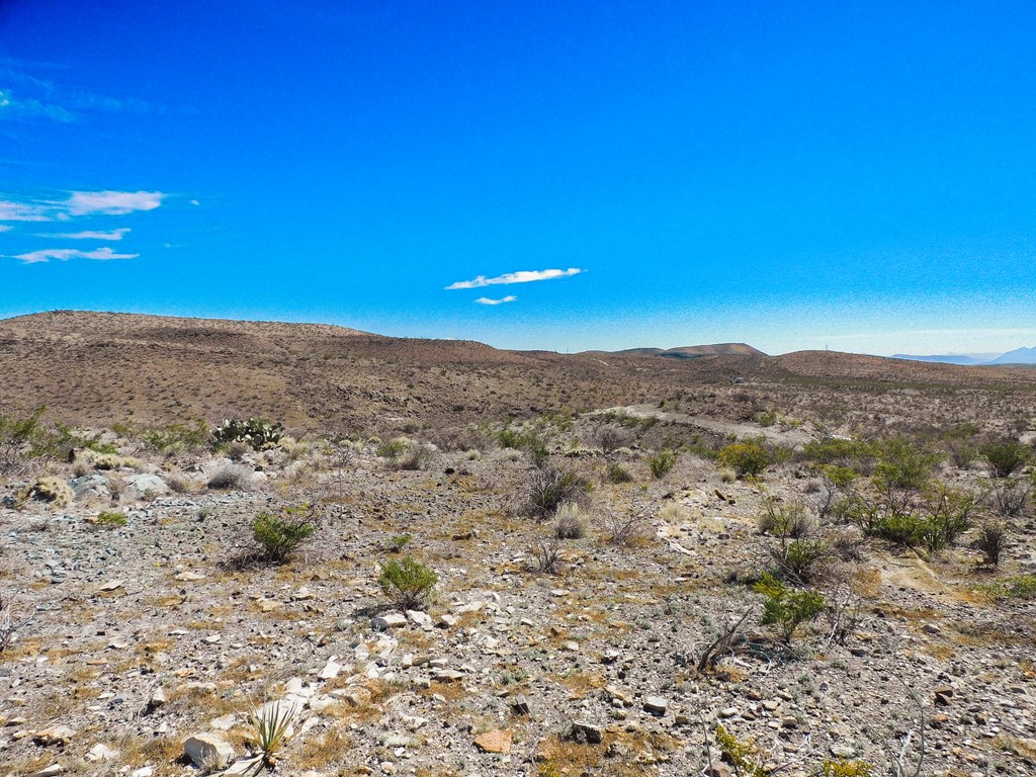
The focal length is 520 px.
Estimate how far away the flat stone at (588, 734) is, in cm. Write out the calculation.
Opposite edges: (569, 731), (603, 736)
Real size ≈ 23.9 cm
Size in pixels = √((603 − 569)² + (736 − 731)²) = 34 px
Distance = focal length × real size ÷ size in pixels = 520 × 23.9 ÷ 34 = 365.5 cm
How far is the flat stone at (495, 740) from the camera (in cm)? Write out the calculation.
Opposite edges: (473, 738), (512, 743)
Real size ≈ 27.2 cm
Size in pixels = √((512 − 473)² + (743 − 738)²) = 39 px
Distance = focal length × real size ÷ size in pixels = 520 × 27.2 ÷ 39 = 362.7 cm
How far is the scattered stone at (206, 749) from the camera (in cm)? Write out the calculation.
Opposite edges: (183, 752), (235, 752)
Real size ≈ 33.8 cm
Size in pixels = 235 − 183 = 52 px
Distance = focal length × real size ÷ size in pixels = 520 × 33.8 ÷ 52 = 338.0 cm
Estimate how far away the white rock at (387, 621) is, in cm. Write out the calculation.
Opposite edges: (371, 624), (406, 618)
Real size ≈ 37.0 cm
Size in pixels = √((406 − 371)² + (624 − 618)²) = 36 px
Distance = focal length × real size ÷ size in pixels = 520 × 37.0 ÷ 36 = 534.4 cm
